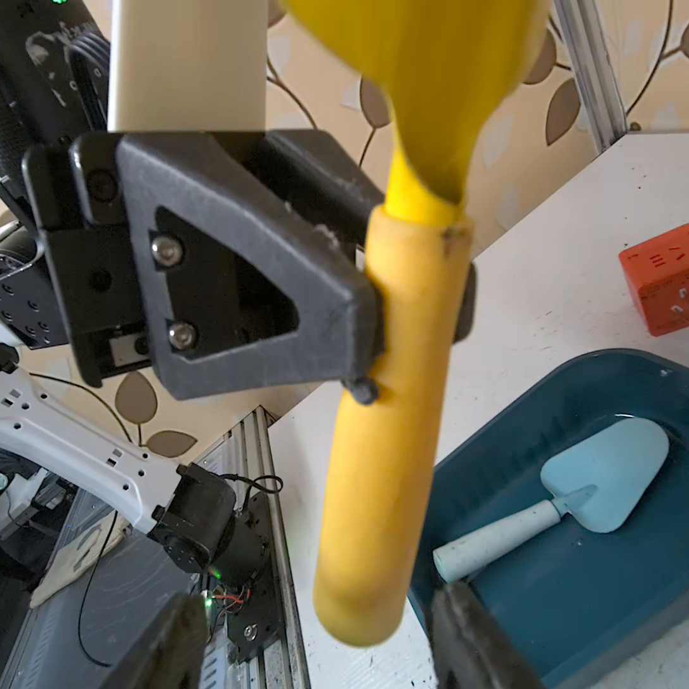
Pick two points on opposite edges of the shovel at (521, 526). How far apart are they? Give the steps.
Actual size ≈ 18.9 cm
Edges: (438, 572), (668, 448)
Apparent size = sqrt((668 - 438)^2 + (572 - 448)^2) = 261 px
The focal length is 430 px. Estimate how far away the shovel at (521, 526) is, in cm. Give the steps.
Depth = focal length * actual size / apparent size = 430 * 18.9 / 261 = 31.1 cm
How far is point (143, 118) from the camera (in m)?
0.12
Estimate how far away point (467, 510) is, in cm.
38.8
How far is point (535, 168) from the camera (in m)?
0.70
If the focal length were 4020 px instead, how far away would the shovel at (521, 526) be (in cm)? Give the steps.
Depth = focal length * actual size / apparent size = 4020 * 18.9 / 261 = 291.1 cm
